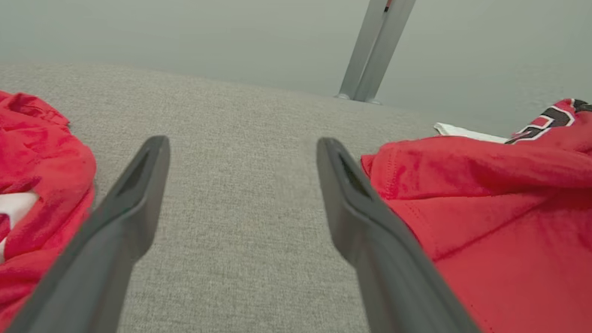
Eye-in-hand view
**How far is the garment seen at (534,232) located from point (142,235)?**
29.4 cm

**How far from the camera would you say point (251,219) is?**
24.3 cm

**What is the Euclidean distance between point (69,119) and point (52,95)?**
5.0 cm

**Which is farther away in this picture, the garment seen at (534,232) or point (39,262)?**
the garment seen at (534,232)

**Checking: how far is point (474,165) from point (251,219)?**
16.7 cm

